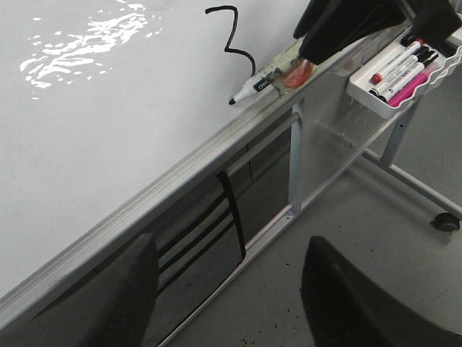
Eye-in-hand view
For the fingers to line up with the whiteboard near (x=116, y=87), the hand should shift 8.5 cm to the left.
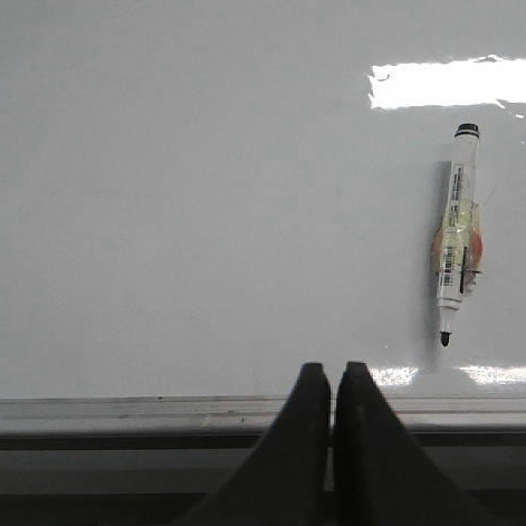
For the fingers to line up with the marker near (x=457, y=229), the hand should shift 7.6 cm to the right.
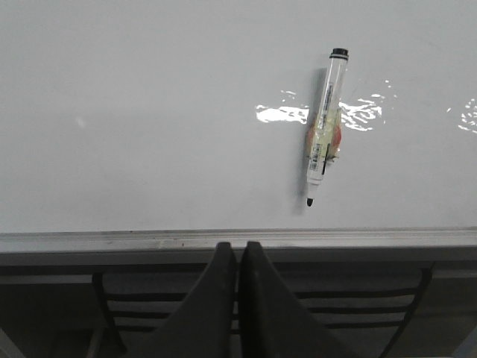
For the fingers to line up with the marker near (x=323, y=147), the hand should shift 7.5 cm to the right.
